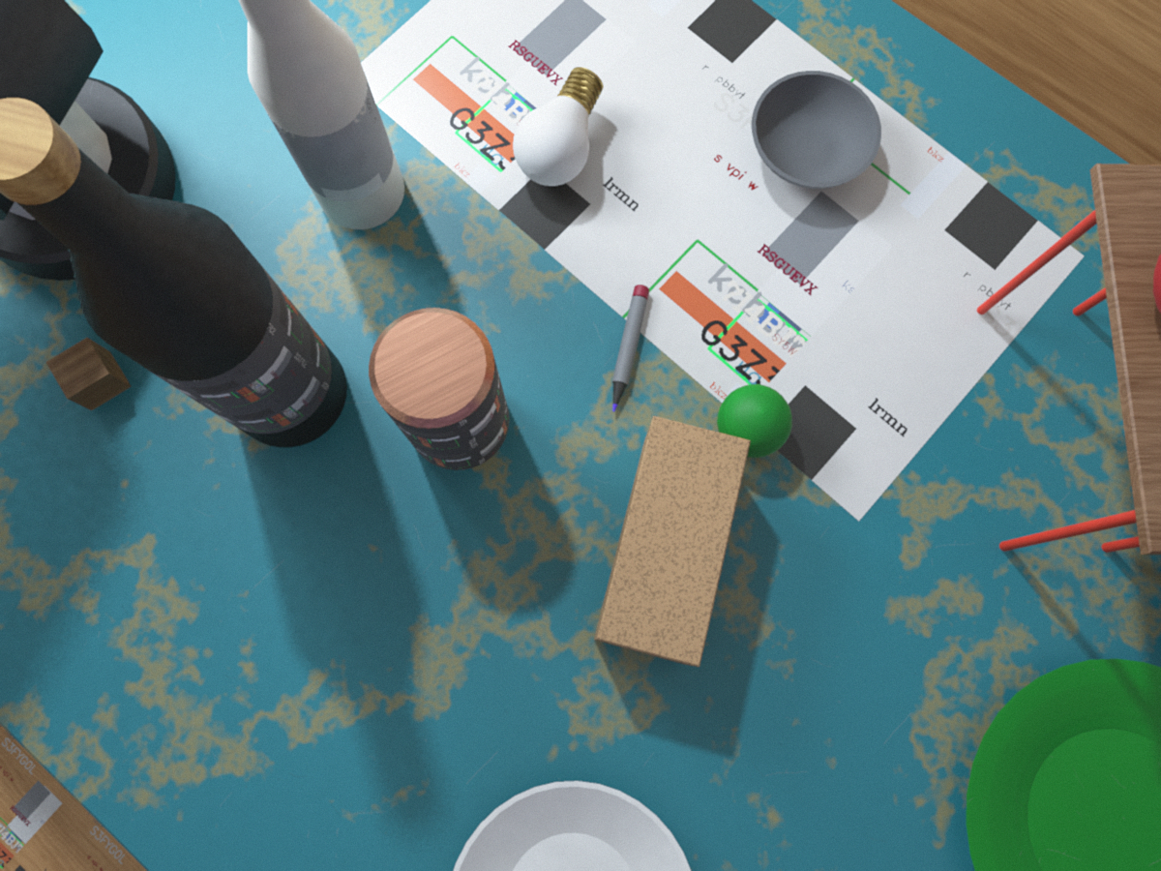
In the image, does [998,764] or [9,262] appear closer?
[998,764]

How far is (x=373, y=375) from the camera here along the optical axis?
1.519 feet

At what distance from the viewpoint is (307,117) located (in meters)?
0.48

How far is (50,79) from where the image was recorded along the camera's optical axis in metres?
0.49

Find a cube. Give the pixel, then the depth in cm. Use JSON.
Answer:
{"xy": [88, 374], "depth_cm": 55.7}

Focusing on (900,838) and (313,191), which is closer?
(900,838)

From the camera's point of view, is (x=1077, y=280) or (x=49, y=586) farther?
(x=1077, y=280)

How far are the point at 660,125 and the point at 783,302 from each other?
0.16m

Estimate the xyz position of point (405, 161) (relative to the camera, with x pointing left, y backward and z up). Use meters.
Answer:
(0.123, -0.625, 0.192)

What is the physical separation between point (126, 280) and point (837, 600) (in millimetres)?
431

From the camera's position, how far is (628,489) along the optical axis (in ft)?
1.88

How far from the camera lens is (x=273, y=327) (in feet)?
1.46

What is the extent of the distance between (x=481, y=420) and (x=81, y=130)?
1.040ft

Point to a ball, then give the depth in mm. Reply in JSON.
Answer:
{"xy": [756, 418], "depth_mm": 537}

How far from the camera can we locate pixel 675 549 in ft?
1.63

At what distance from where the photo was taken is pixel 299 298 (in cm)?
60.1

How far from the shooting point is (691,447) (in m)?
0.51

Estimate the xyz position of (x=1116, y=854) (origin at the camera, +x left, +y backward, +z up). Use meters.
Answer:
(-0.314, -0.523, -0.245)

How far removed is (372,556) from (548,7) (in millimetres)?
416
